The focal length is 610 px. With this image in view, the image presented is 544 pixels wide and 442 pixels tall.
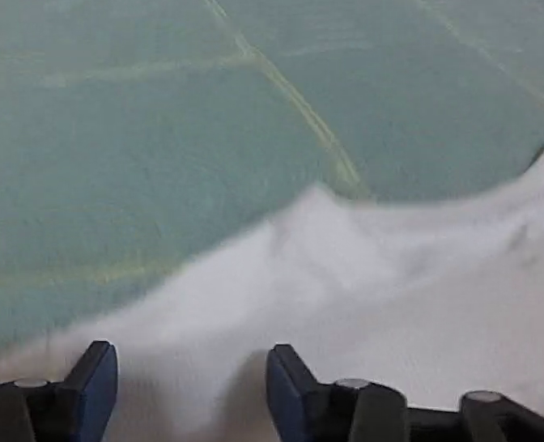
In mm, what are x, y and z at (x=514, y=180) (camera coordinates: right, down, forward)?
(105, -17, 246)

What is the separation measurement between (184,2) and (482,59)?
0.18 m

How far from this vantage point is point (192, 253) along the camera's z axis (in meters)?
0.19

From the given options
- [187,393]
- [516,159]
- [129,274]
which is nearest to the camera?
[187,393]

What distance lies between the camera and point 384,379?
16.4 centimetres

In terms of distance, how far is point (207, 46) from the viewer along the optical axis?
0.985ft

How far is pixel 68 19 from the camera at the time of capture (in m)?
0.32

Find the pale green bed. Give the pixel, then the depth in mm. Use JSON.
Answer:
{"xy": [39, 122], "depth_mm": 236}

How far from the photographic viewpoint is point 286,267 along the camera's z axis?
19.0 centimetres

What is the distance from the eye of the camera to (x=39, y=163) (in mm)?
217

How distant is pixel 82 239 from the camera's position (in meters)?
0.19

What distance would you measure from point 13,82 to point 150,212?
0.11 meters

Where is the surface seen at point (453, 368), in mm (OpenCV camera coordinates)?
(54, 43, 169)

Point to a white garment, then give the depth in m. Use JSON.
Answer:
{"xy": [484, 316], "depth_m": 0.185}

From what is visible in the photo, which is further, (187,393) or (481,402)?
(187,393)

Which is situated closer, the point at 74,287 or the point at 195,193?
the point at 74,287

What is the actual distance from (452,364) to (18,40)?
26.5 centimetres

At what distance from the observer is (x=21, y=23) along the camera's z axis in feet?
1.04

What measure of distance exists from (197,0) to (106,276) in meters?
0.23
